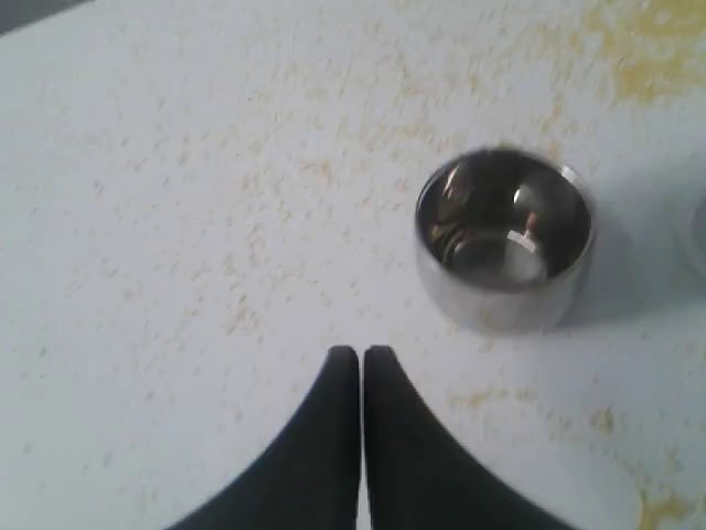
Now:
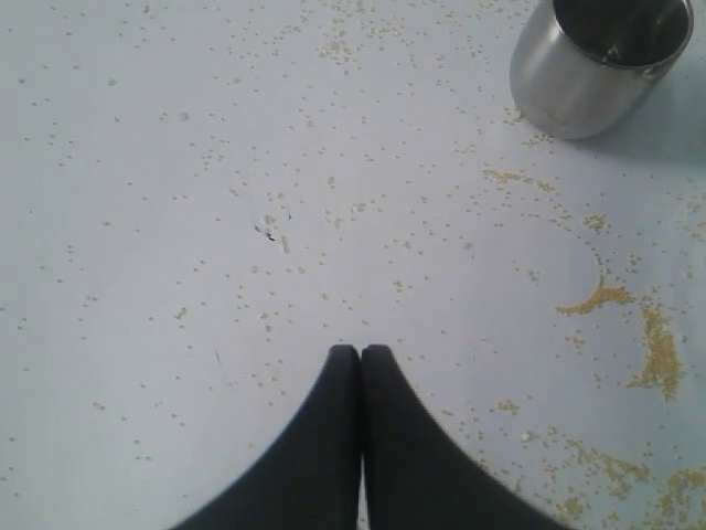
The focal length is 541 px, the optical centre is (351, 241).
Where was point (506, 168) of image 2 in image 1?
[472, 387]
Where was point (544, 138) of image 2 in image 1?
[500, 332]
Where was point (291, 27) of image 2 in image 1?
[194, 307]
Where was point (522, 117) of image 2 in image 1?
[466, 315]
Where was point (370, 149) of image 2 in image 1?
hidden
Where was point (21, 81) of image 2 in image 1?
out of view
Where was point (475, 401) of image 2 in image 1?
out of view
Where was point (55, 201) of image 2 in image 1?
out of view
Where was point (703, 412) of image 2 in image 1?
out of view
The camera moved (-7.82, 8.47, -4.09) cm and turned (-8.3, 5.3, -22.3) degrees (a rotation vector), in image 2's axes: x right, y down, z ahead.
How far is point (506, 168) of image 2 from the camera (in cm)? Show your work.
Match in image 1: (472, 387)
Lens distortion: small
Without the rotation = (472, 387) rotated by (8.3, -5.3, 22.3) degrees = (372, 330)
Parallax in y = 330 − 168 = 162 px
Pixels from centre = 330 − 241 = 89 px
Depth = (focal length × move down − pixels from centre × move ahead) ÷ parallax = (541 × 8.47 − 89 × (-4.09)) ÷ 162 = (4582.27 − (-364.01)) ÷ 162 = 4946.28 ÷ 162 = 30.5 cm
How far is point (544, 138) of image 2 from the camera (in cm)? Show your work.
Match in image 1: (500, 332)
Lens distortion: small
Without the rotation = (500, 332) rotated by (8.3, -5.3, 22.3) degrees = (417, 292)
Parallax in y = 292 − 138 = 154 px
Pixels from centre = 292 − 241 = 51 px
Depth = (focal length × move down − pixels from centre × move ahead) ÷ parallax = (541 × 8.47 − 51 × (-4.09)) ÷ 154 = (4582.27 − (-208.59)) ÷ 154 = 4790.86 ÷ 154 = 31.1 cm
